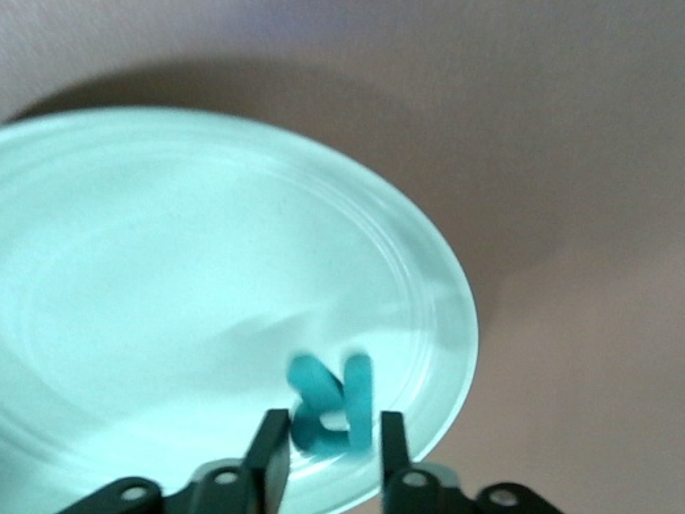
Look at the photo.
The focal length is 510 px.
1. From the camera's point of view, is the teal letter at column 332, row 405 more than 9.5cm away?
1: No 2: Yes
2
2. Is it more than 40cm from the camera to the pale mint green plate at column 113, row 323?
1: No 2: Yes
1
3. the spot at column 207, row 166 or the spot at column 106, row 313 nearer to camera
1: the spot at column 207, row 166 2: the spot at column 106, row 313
1
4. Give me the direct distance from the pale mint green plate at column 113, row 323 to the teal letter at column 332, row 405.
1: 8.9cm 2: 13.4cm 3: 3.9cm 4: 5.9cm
1
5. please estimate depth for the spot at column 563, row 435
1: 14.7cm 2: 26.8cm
2
